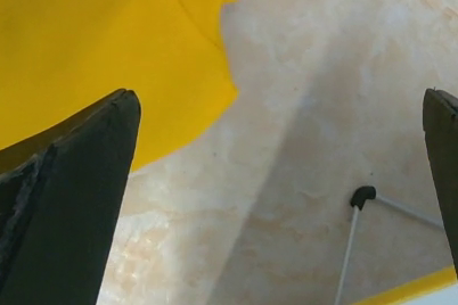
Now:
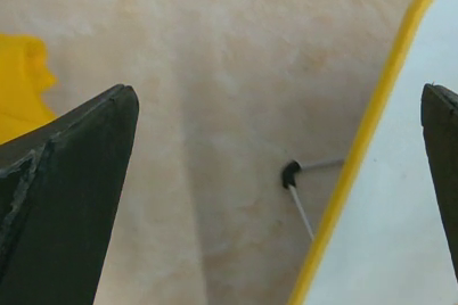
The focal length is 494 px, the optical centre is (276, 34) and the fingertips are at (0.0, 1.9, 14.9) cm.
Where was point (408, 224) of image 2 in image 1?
out of view
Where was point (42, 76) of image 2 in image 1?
out of view
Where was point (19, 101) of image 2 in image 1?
[204, 8]
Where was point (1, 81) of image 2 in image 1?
out of view
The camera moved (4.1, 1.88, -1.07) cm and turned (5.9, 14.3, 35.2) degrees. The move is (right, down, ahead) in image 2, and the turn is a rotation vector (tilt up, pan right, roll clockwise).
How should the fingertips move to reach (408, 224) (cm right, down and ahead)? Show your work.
In image 1: out of view, so can't triangulate
Depth by eye ≈ 28.5 cm
Right of the camera = (x − centre x) × depth / focal length = (408 − 276) × 28.5 / 494 = 7.6 cm
Down from the camera = (y − centre y) × depth / focal length = (224 − 34) × 28.5 / 494 = 11.0 cm
From the fingertips = (right, down, depth) − fingertips = (7.6, 11.0, 28.5) − (0.0, 1.9, 14.9) = (7.6, 9.1, 13.6) cm
Would the fingertips close on that exact spot? no
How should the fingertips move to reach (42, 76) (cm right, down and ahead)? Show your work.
In image 1: out of view, so can't triangulate
Depth by eye ≈ 28.0 cm
Right of the camera = (x − centre x) × depth / focal length = (42 − 276) × 28.0 / 494 = -13.3 cm
Down from the camera = (y − centre y) × depth / focal length = (76 − 34) × 28.0 / 494 = 2.4 cm
From the fingertips = (right, down, depth) − fingertips = (-13.3, 2.4, 28.0) − (0.0, 1.9, 14.9) = (-13.3, 0.5, 13.1) cm
Would the fingertips close on that exact spot? no
